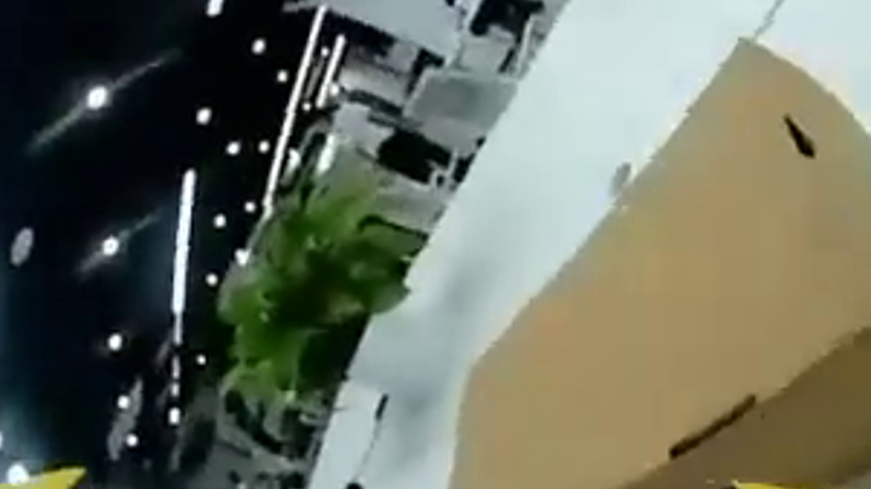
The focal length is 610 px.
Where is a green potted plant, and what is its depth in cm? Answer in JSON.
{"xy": [328, 264], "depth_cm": 81.5}
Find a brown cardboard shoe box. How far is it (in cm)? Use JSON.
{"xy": [753, 322], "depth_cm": 15.9}
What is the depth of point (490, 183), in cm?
108.9
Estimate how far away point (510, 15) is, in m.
3.342
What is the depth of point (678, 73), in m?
0.482
